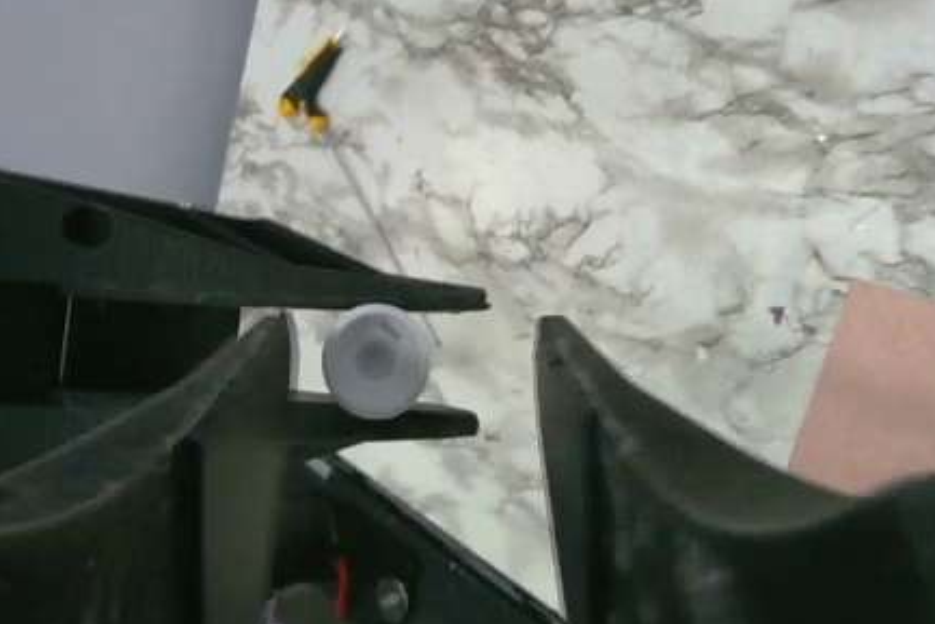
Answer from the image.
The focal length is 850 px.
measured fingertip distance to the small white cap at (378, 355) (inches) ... 0.3
